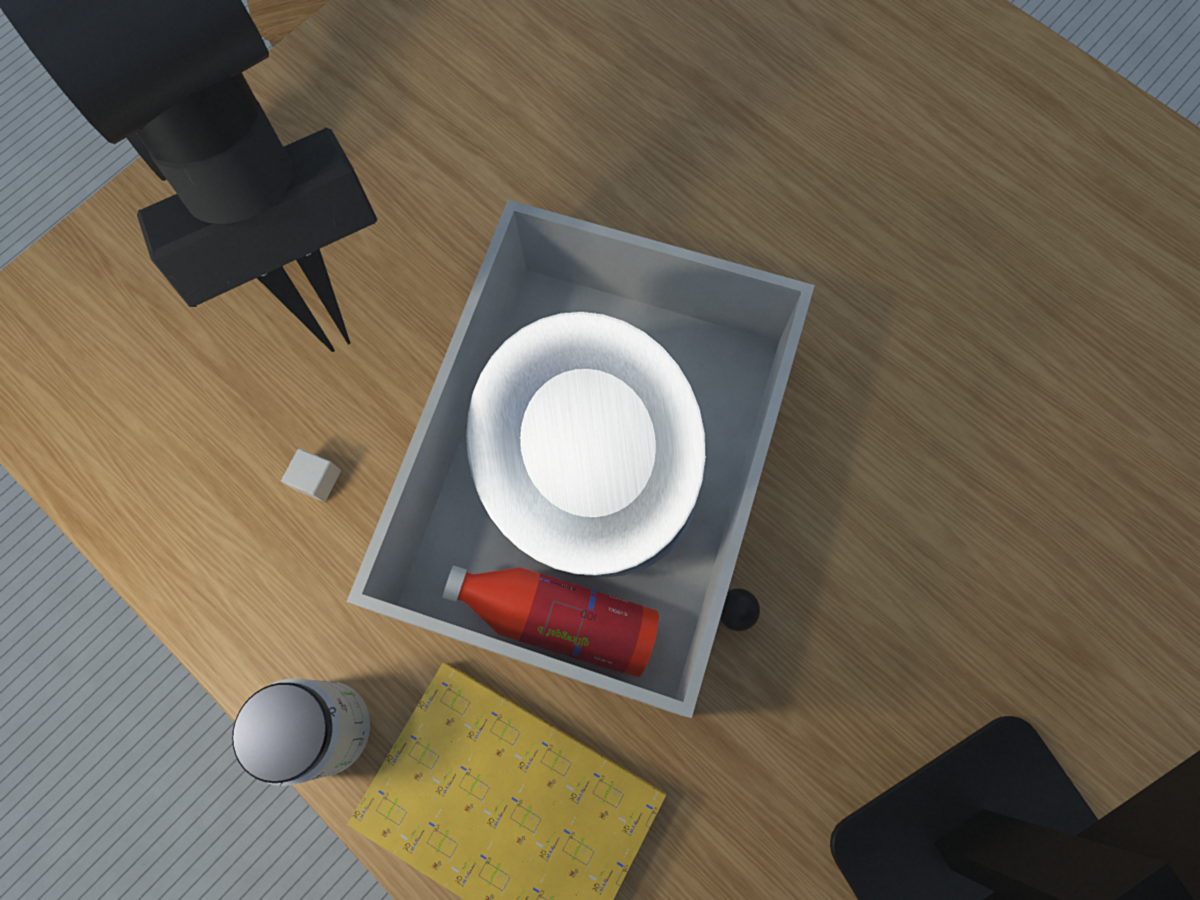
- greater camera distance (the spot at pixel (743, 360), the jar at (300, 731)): the spot at pixel (743, 360)
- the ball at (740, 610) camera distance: 79.8 cm
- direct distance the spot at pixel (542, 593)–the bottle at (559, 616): 2.5 cm
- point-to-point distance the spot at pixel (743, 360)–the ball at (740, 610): 26.4 cm
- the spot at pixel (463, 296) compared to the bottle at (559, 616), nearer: the bottle at (559, 616)
